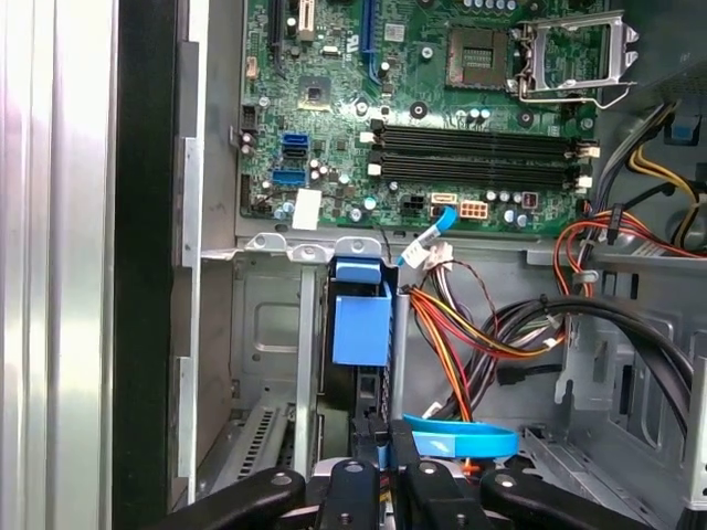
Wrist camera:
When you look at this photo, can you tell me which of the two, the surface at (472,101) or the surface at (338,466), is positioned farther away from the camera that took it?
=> The surface at (472,101)
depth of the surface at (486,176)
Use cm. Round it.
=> 30 centimetres
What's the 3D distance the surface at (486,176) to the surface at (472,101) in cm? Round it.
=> 5 centimetres
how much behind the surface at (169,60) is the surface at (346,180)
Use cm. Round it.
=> 16 centimetres
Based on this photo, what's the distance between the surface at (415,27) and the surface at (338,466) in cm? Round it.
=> 29 centimetres
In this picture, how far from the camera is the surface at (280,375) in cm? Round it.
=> 33 centimetres
